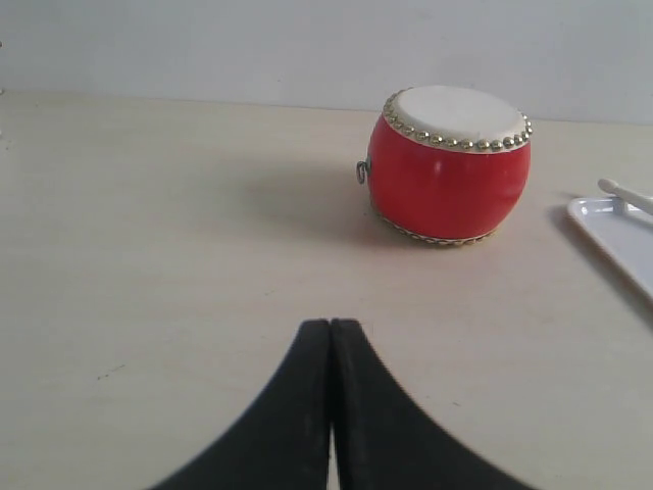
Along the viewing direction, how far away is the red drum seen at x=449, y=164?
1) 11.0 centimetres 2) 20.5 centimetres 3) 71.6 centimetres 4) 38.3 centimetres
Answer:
4
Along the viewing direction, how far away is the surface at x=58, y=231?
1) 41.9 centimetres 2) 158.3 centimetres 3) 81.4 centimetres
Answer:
1
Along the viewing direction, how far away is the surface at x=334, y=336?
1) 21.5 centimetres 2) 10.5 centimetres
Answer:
2
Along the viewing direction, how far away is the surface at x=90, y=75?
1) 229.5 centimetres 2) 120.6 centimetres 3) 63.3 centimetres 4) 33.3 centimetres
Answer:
3
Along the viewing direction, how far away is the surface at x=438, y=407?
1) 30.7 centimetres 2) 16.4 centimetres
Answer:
1
